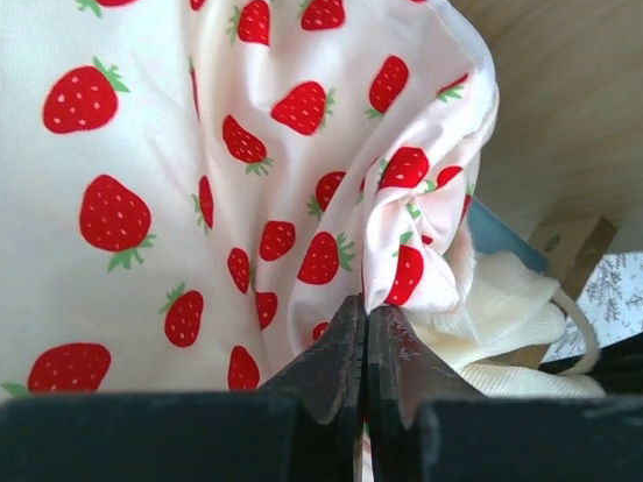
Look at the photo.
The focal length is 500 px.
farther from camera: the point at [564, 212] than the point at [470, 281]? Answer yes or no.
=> yes
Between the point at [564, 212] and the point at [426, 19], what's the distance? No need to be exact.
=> roughly 12 cm
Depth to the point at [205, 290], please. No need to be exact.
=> roughly 16 cm
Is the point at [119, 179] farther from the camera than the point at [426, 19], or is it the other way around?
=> the point at [426, 19]
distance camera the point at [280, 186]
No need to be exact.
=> roughly 17 cm
